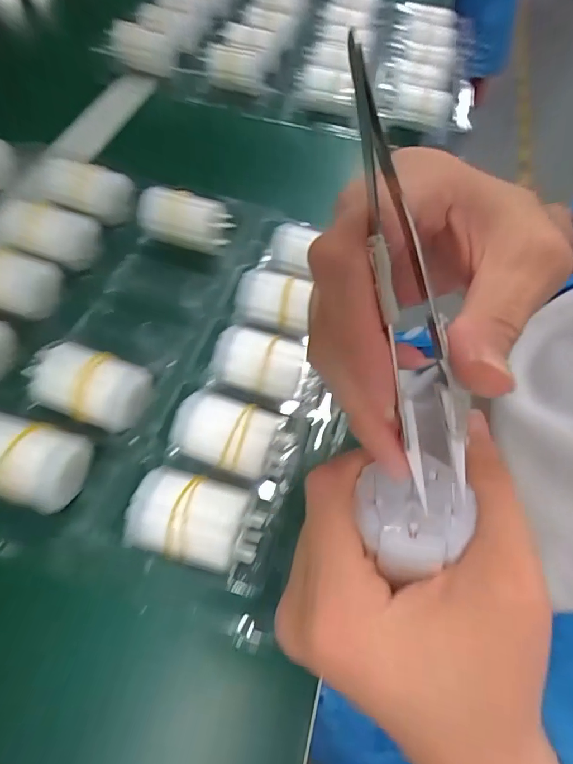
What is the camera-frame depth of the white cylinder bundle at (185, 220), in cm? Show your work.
Edges: (139, 198), (234, 225)
True span across the line of sight: about 7.6 cm
Apparent span = sqrt((234 - 139)^2 + (225 - 198)^2) = 99 px
Focal length: about 430 px
Depth = focal length * true span / apparent span = 430 * 7.6 / 99 = 33.0 cm
